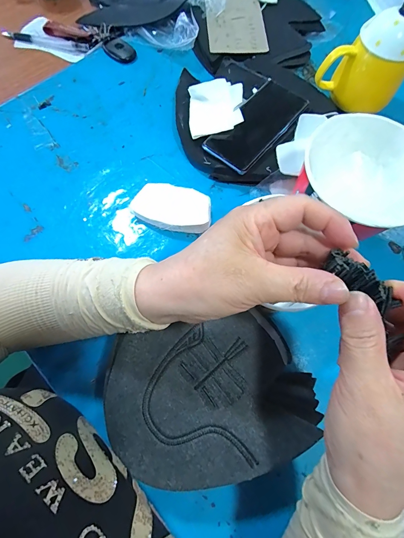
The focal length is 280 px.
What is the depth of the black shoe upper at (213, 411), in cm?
25.3
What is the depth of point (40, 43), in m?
0.476
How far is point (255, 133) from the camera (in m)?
0.386
